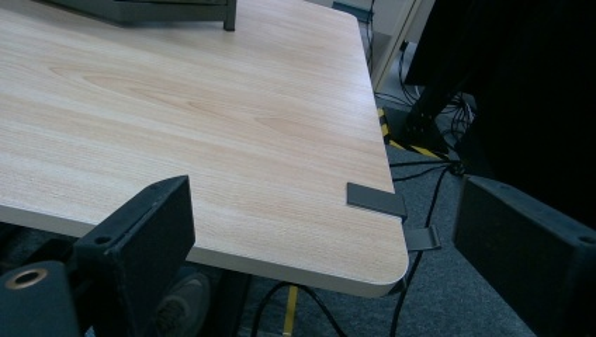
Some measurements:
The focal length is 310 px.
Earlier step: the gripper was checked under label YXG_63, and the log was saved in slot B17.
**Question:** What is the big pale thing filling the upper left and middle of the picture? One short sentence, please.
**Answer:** It is a table with a light wood-grain top.

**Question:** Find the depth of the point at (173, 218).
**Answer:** around 80 millimetres

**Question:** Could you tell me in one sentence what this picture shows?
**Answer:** A light wood-grain table stands on a grey carpeted floor with black cables around it, seen between two dark gripper fingers.

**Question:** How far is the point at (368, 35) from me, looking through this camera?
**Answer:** around 1768 millimetres

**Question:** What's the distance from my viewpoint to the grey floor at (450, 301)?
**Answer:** around 1071 millimetres

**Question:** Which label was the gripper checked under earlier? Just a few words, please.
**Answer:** Label YXG_63

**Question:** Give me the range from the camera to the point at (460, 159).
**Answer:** around 1547 millimetres

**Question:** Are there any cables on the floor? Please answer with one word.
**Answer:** Yes

